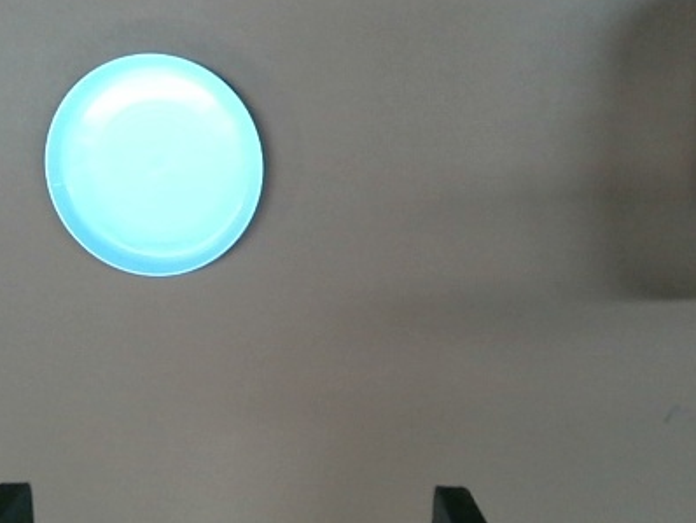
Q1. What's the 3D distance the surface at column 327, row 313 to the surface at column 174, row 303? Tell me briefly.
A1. Roughly 13.8 centimeters in a straight line.

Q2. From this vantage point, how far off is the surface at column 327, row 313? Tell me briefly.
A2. Its depth is about 60.5 centimeters.

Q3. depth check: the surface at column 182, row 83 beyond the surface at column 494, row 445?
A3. No.

